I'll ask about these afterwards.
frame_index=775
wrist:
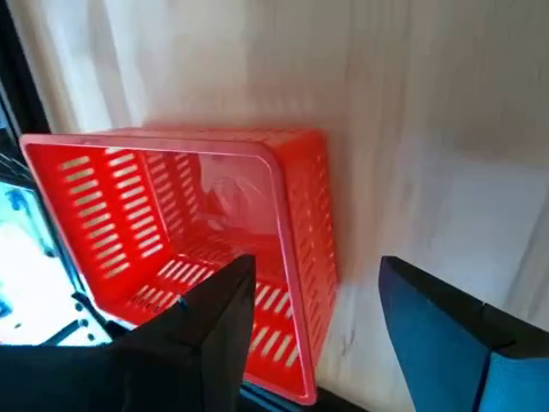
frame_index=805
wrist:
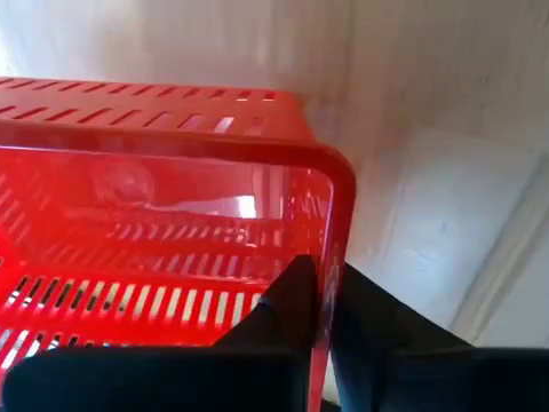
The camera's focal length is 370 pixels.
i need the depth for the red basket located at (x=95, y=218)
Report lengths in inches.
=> 6.8
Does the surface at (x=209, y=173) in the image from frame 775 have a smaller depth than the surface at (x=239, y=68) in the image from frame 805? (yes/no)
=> No.
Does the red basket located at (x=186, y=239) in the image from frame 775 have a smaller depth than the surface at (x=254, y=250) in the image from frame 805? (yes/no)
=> No.
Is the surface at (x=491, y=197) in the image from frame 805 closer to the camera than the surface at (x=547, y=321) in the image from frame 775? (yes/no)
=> Yes.
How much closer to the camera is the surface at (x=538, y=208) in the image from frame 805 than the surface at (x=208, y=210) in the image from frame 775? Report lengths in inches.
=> 4.8
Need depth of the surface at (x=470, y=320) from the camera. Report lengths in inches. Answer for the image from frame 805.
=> 5.4
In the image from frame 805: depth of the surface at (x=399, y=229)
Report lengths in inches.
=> 5.0
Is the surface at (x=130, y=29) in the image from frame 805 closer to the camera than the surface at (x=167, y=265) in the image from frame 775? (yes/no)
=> Yes.
